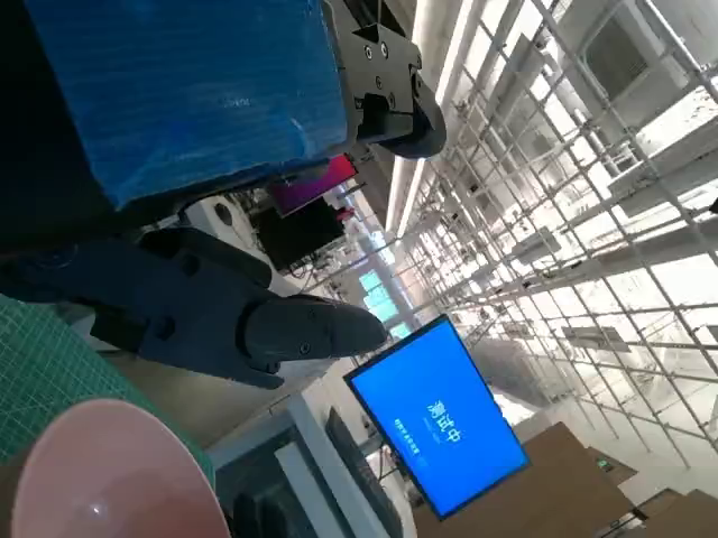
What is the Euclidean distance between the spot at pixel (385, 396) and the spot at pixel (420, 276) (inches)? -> Roughly 183.8 in
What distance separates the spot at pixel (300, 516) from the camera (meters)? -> Roughly 1.081 m
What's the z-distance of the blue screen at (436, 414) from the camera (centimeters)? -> Roughly 121.2 cm
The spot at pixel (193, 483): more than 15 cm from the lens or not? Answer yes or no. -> Yes
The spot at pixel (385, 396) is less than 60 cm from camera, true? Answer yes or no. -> No
